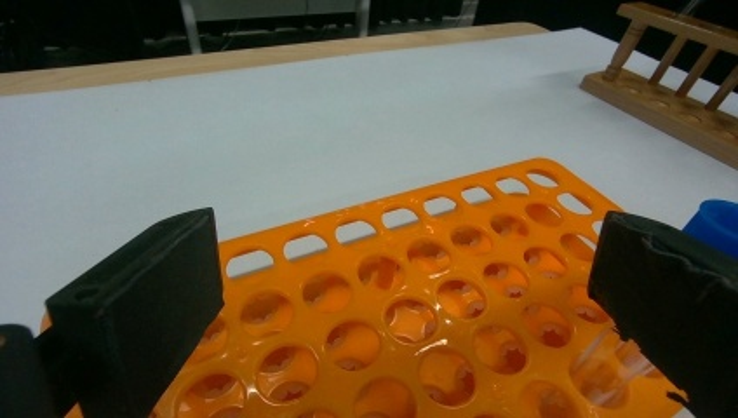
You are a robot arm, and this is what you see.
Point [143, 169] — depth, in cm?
Roughly 25.5 cm.

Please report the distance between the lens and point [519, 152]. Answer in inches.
The camera is 12.3 in from point [519, 152].

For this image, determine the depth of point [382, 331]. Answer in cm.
It's about 13.0 cm away.

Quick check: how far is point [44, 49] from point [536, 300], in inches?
Estimated: 86.6 in.

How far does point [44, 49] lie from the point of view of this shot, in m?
Point [44, 49] sits about 1.618 m away.

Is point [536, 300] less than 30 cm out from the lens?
Yes

